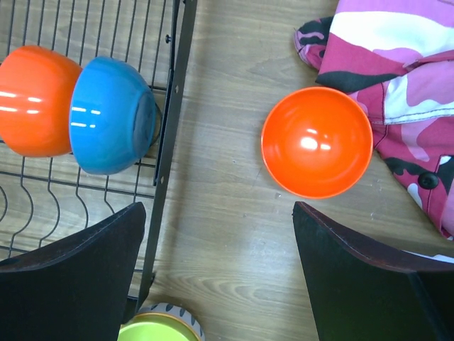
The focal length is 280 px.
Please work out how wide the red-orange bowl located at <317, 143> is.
111 mm.
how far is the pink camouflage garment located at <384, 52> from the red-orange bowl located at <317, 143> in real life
110 mm.
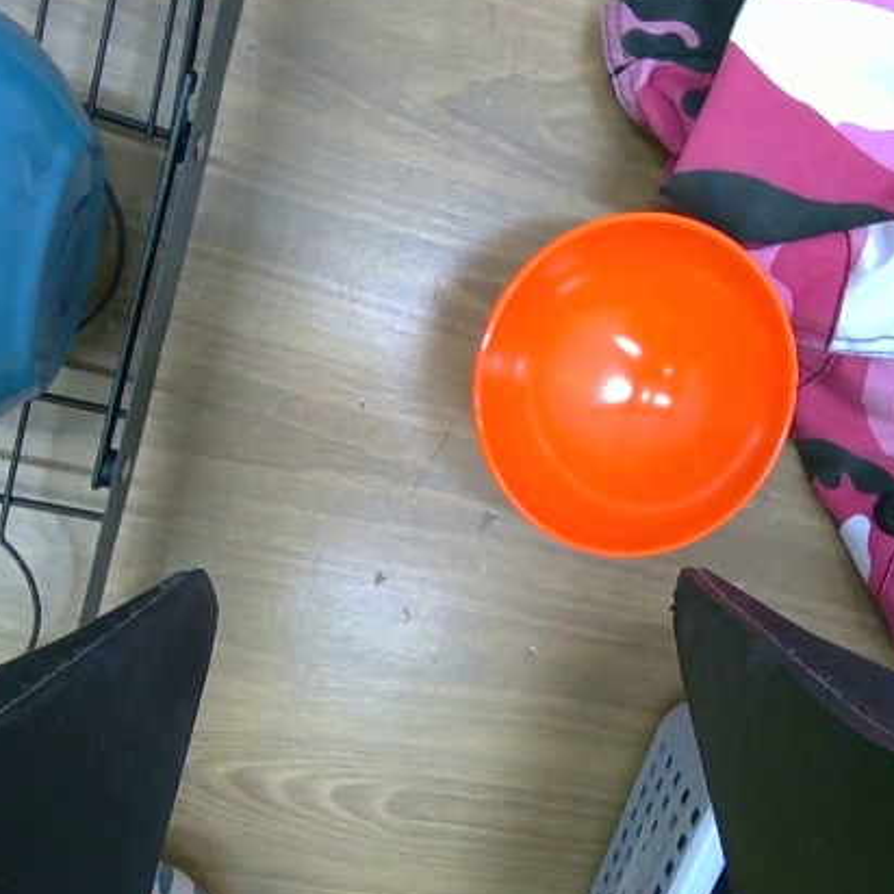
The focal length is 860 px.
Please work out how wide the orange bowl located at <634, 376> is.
110 mm.
